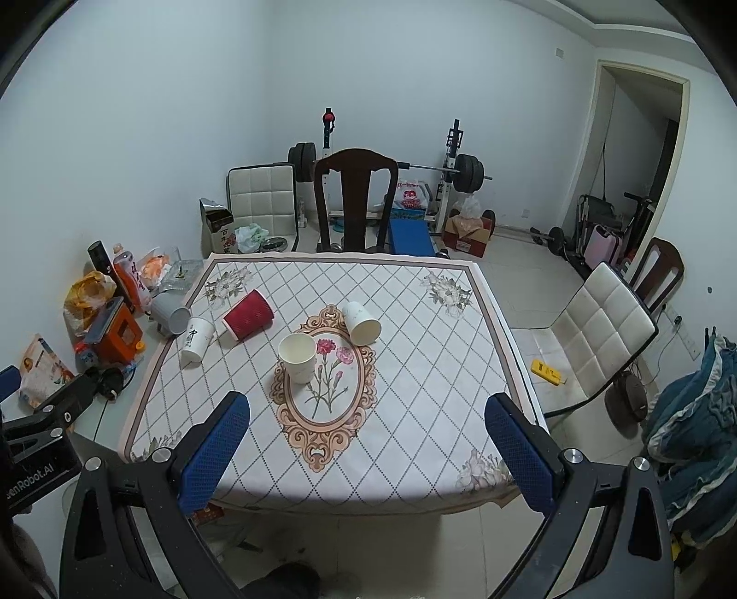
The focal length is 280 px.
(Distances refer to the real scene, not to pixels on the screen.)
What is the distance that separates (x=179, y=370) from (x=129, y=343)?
7.79 inches

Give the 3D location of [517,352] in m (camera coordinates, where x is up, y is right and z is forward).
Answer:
(-0.103, 0.399, 0.673)

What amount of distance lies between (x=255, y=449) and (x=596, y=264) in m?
3.169

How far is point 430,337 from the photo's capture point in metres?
0.697

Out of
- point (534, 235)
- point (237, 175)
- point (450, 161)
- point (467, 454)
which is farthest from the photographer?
point (534, 235)

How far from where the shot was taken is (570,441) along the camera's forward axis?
1.144 m

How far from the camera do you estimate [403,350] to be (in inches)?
26.10

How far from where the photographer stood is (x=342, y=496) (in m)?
0.421

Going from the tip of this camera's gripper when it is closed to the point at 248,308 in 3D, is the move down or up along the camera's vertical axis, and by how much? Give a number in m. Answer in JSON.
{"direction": "up", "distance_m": 0.047}

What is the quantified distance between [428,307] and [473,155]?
218.1 centimetres

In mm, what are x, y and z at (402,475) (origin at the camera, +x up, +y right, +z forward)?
(-293, 65, 454)

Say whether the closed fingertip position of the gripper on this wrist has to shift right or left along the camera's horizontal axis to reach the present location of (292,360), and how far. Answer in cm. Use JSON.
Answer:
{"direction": "left", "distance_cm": 14.5}

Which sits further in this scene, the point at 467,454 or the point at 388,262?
the point at 388,262

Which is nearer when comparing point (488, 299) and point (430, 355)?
point (430, 355)

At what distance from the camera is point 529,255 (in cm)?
256.7

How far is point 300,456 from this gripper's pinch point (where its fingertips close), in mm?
427

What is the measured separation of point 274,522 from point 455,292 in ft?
3.619

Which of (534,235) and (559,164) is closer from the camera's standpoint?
(559,164)

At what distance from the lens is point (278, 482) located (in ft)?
1.398

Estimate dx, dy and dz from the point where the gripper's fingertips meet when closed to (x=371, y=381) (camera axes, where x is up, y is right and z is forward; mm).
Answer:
(-109, 9, 469)

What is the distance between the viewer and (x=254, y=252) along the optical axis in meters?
1.459

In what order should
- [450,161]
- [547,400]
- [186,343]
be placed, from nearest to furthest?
[186,343]
[547,400]
[450,161]

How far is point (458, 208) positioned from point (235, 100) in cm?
198.2

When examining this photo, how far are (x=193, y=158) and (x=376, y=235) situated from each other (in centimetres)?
155.5

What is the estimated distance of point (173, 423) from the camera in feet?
1.560

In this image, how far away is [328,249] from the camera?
1.587 meters

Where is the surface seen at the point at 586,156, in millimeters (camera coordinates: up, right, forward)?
(1681, 2354, 1999)
